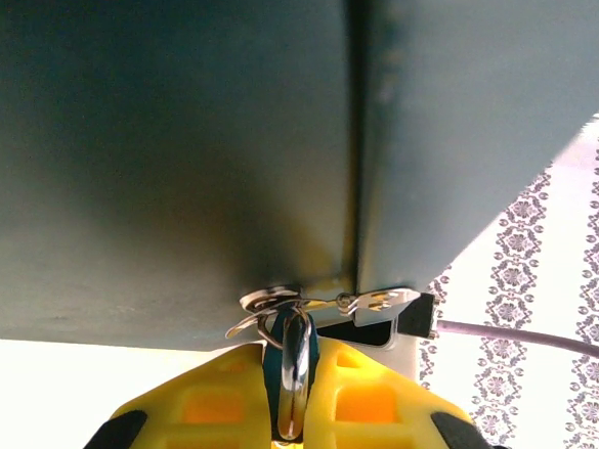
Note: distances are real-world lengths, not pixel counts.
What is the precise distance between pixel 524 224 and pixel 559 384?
0.26m

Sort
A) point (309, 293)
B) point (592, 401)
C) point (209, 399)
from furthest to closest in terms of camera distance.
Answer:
point (592, 401), point (309, 293), point (209, 399)

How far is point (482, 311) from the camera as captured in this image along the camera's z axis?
0.68 m

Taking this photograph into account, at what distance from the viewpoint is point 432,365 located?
67.6 cm

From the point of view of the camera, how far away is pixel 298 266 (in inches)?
3.32

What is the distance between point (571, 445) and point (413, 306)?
0.61 m

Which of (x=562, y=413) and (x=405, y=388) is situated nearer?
(x=405, y=388)

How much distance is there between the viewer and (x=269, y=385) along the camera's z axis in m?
0.07

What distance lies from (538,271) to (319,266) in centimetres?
72.0

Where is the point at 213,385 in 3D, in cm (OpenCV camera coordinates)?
(-1.5, 2.9, 7.2)

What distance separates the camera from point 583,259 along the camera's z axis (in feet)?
2.22

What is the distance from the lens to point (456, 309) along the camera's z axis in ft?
2.27

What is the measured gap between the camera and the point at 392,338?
0.20m

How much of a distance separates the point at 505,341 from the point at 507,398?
0.09m

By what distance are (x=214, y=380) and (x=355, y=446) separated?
0.03 metres

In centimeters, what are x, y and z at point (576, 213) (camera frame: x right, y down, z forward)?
(47.0, -1.9, 69.3)

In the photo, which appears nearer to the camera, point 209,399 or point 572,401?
point 209,399

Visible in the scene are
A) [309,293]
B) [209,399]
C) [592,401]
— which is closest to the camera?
[209,399]

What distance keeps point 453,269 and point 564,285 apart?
17.4 centimetres

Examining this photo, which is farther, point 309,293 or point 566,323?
point 566,323

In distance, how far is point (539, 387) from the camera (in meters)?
0.64

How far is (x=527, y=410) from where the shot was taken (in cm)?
64.0

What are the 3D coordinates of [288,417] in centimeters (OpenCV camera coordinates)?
(-0.2, 3.5, 7.3)
